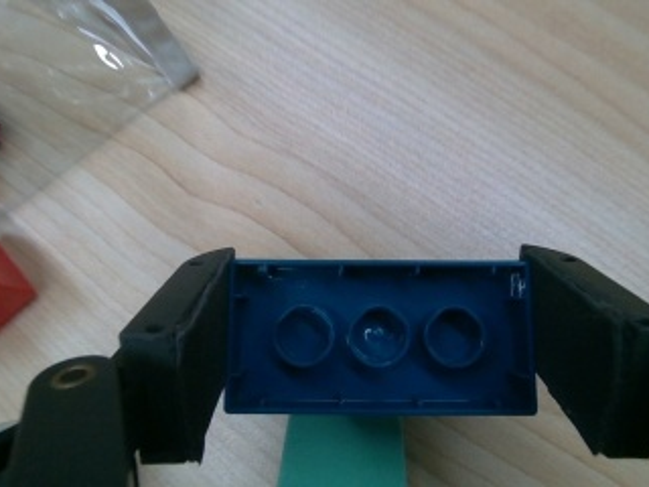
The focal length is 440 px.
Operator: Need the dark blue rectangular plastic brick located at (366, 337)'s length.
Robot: 2.2 inches
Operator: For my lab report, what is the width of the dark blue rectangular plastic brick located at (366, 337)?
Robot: 1.0 inches
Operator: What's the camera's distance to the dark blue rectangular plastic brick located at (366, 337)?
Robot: 3.1 inches
